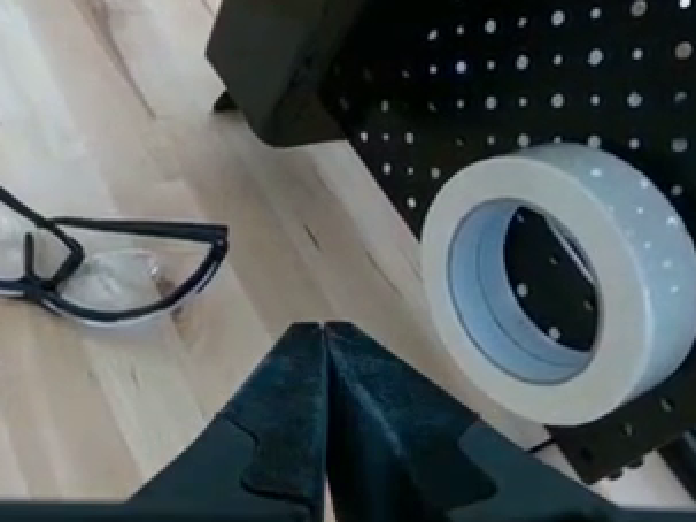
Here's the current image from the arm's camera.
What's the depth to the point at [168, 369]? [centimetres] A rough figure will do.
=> About 33 centimetres.
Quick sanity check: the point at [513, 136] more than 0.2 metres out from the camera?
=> Yep.
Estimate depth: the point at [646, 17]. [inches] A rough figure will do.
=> About 12 inches.
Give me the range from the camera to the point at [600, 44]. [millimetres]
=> About 314 millimetres.
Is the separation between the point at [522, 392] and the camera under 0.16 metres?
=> Nope.
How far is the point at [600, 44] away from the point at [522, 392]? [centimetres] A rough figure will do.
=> About 15 centimetres.
